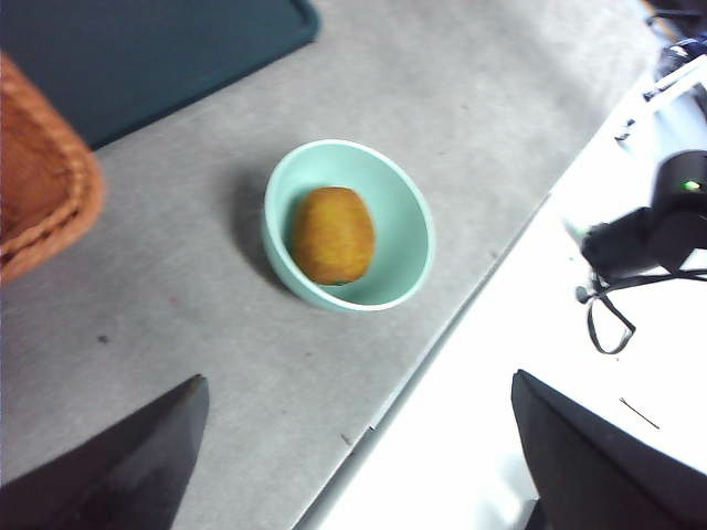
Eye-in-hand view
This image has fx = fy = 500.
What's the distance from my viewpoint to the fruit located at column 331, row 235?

326 mm

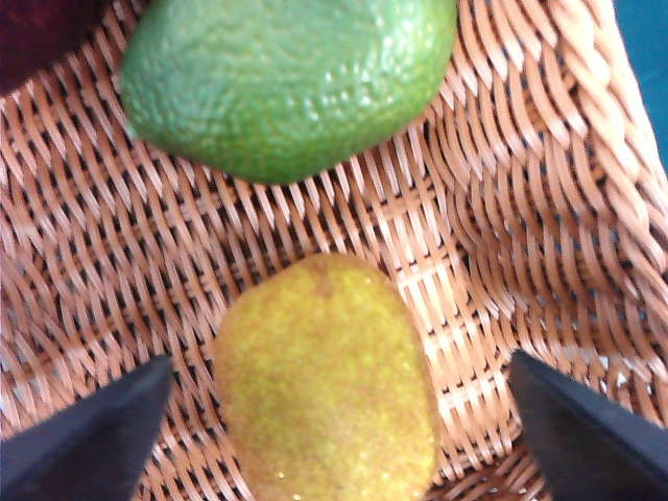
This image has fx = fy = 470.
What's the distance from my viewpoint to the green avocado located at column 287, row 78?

102 mm

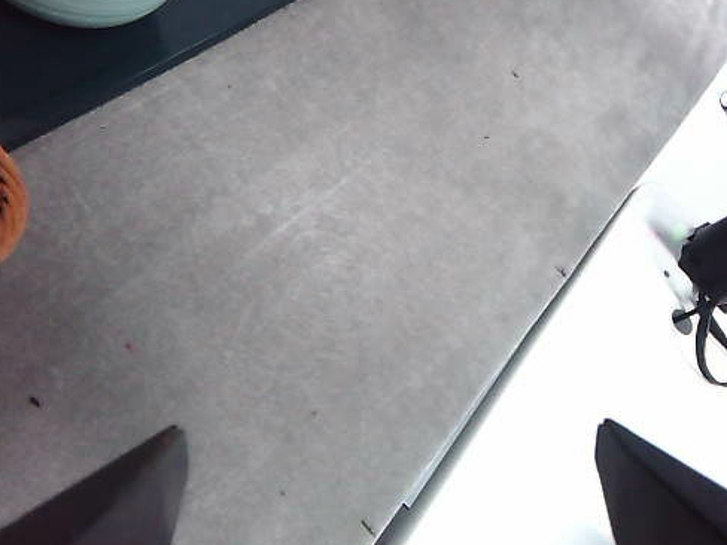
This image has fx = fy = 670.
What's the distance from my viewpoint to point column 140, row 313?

316 mm

